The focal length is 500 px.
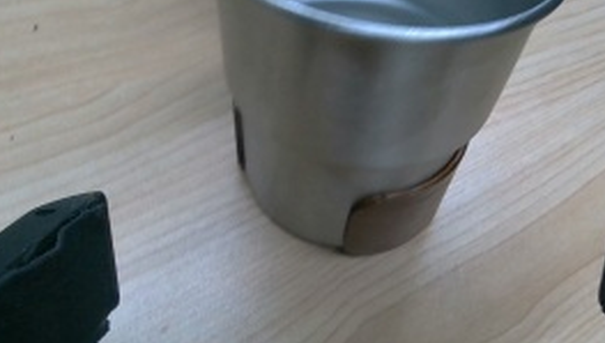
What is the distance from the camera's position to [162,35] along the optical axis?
0.206m

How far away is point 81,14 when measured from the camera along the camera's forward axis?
8.31 inches

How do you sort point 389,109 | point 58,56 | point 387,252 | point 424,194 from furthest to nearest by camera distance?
point 58,56
point 387,252
point 424,194
point 389,109

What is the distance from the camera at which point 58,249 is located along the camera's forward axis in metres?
0.069

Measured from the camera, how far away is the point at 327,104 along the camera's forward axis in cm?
10.0

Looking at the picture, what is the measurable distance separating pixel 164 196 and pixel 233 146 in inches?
1.18

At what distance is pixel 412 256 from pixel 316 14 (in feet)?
0.308

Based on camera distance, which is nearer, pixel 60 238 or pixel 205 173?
pixel 60 238

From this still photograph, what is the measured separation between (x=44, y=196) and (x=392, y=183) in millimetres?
109

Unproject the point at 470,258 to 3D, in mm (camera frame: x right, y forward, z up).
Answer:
(52, 154, -27)

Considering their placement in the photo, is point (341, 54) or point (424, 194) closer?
point (341, 54)

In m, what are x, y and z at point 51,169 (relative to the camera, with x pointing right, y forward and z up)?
(-0.082, 0.164, 0.001)

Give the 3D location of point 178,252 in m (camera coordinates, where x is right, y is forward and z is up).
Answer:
(-0.037, 0.149, -0.024)

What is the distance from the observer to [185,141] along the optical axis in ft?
0.573

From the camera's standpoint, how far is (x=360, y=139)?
0.109m

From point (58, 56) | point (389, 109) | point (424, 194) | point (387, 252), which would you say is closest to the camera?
point (389, 109)

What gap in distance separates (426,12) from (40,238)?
0.121 metres

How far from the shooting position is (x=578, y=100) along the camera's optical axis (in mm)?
199

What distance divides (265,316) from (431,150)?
0.215ft

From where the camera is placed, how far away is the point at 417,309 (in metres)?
0.144

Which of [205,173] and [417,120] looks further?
[205,173]

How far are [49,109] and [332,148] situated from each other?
0.388 ft

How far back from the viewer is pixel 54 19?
20.9 centimetres
